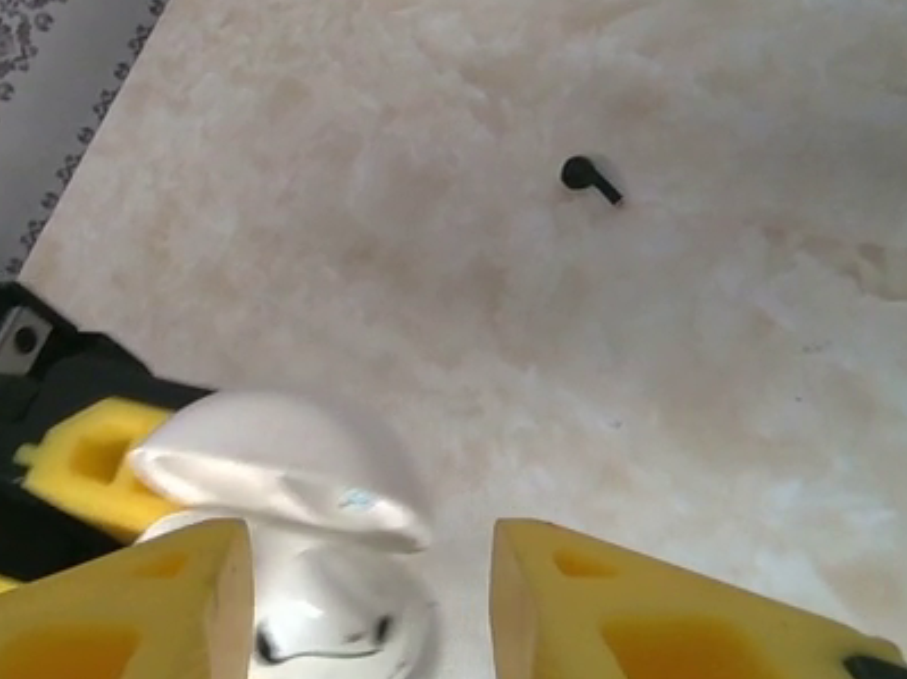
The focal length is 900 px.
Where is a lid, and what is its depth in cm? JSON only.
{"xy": [278, 455], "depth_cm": 12.3}
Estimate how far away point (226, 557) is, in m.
0.08
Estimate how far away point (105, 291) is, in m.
0.58
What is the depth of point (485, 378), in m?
0.41
